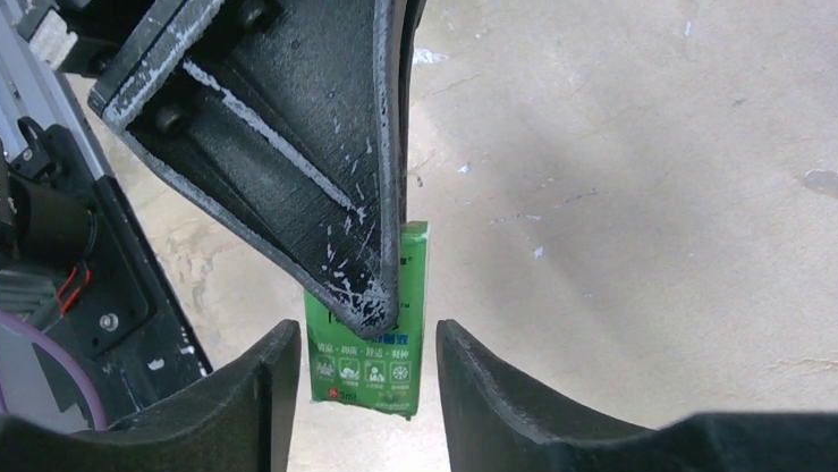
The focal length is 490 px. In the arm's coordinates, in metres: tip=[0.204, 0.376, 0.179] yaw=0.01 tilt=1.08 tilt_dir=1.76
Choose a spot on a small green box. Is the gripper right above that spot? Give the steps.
Small green box: pixel (365, 371)
Going straight down, the gripper lands at: (367, 328)
Offset right in the picture ≈ 0.002 m
Offset up in the picture ≈ -0.013 m
Picture right, in the arm's axes = (cos(yaw), sin(yaw)) = (cos(0.01), sin(0.01)) = (1.000, 0.010)
Picture up, in the arm's axes = (-sin(yaw), cos(yaw)) = (-0.010, 1.000)
Move = offset right × picture right + offset up × picture up = 0.002 × (1.000, 0.010) + (-0.013) × (-0.010, 1.000) = (0.002, -0.013) m
Target = tip + move = (0.204, 0.376) + (0.002, -0.013) = (0.206, 0.363) m
Distance to move = √(0.002² + (-0.013)²) = 0.013 m
Lined up (within 0.02 m)? 0.013 < 0.02, so yes
